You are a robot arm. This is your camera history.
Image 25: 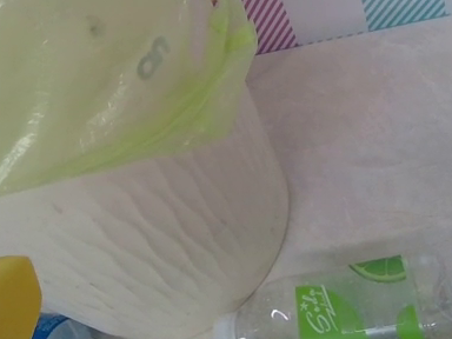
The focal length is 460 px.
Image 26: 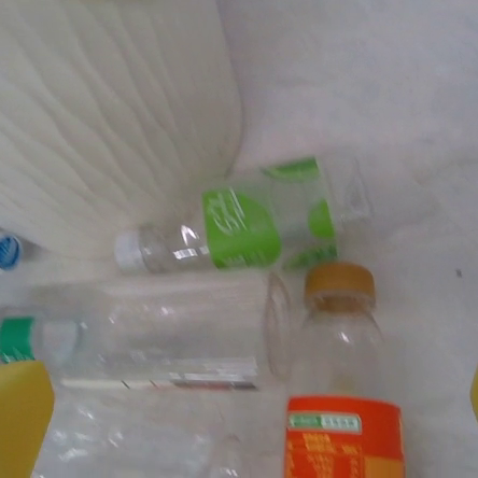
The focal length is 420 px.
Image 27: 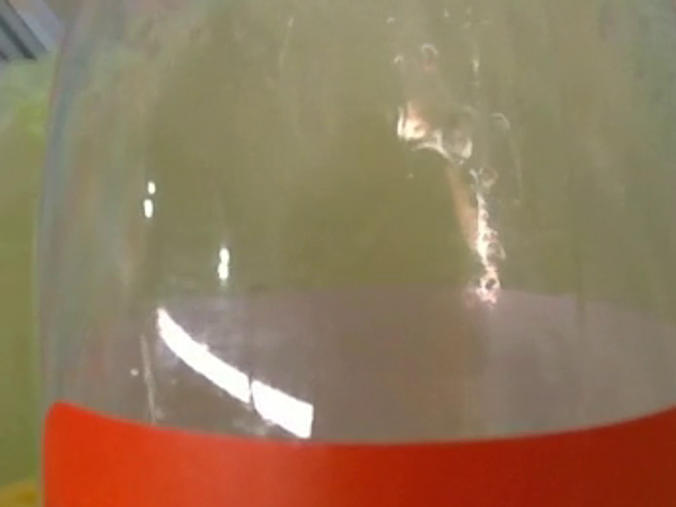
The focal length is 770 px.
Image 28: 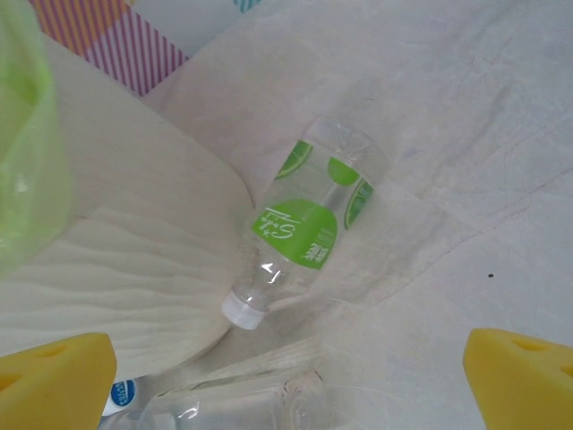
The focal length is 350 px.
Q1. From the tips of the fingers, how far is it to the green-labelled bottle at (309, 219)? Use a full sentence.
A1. The distance separating the green-labelled bottle at (309, 219) from the fingertips is 14.0 centimetres.

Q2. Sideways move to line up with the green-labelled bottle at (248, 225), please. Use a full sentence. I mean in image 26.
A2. The arm's lateral step to align the jaws with the green-labelled bottle at (248, 225) is 0.5 centimetres left.

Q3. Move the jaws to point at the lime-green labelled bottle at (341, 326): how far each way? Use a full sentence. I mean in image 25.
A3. In the plane normal to the approach direction, the tool must move to align with the lime-green labelled bottle at (341, 326) by 4.7 centimetres right and 17.0 centimetres down.

